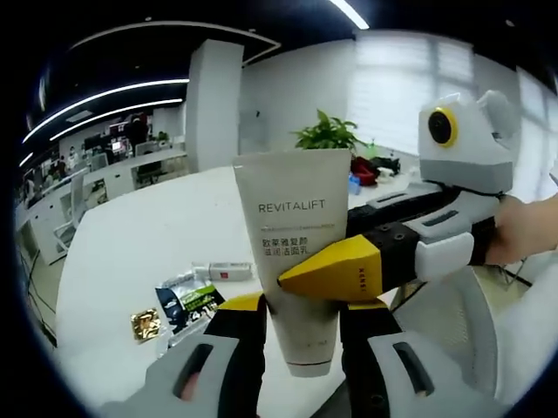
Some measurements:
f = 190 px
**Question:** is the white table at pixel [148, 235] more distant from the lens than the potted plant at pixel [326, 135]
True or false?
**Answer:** False.

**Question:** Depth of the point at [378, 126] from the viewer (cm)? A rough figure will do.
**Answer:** Estimated at 185cm.

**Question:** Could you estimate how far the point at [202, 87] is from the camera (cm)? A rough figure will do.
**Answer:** I'd estimate 188cm.

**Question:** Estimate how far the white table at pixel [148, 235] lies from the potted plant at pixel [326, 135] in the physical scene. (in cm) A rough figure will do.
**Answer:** About 94cm.

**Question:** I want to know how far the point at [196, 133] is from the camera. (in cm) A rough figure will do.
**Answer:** The depth is 218cm.

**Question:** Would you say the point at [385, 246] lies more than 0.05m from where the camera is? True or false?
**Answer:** True.

